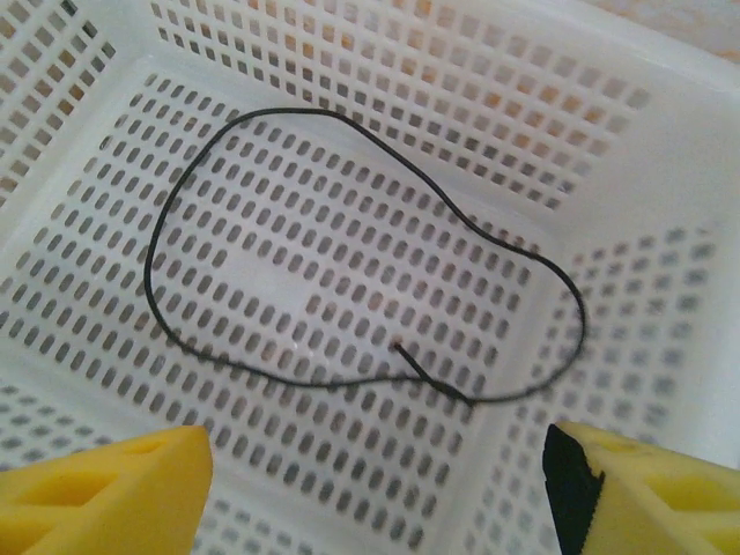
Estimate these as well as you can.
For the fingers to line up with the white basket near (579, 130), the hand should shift 9 cm right.
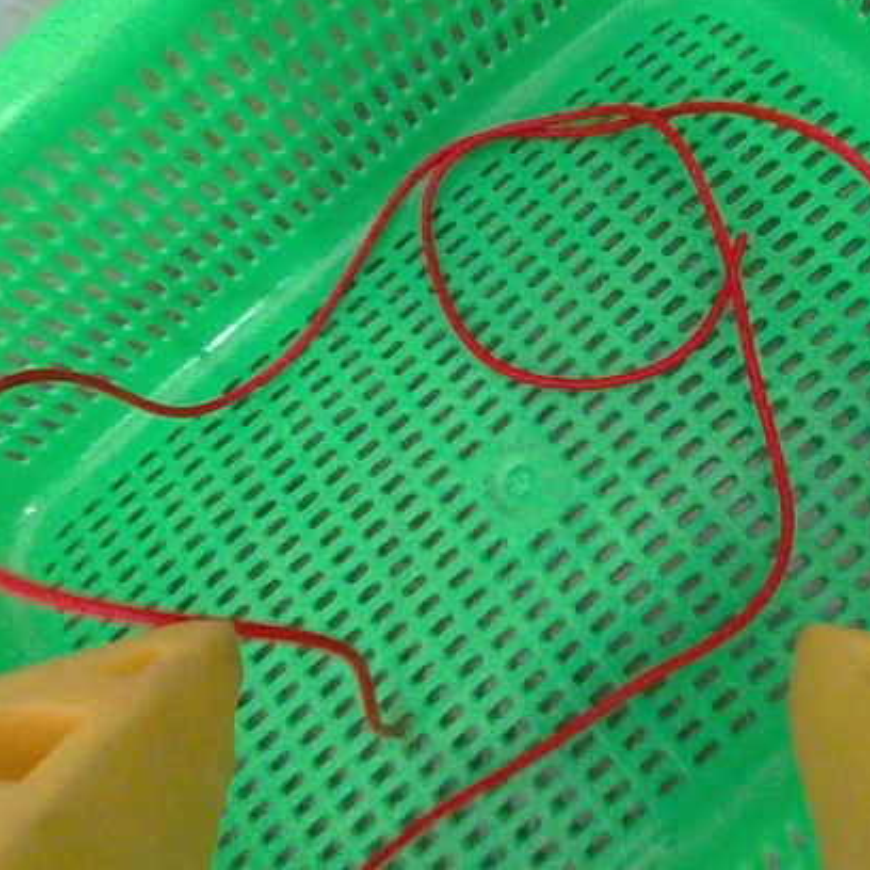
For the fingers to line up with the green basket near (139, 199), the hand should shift 10 cm left.
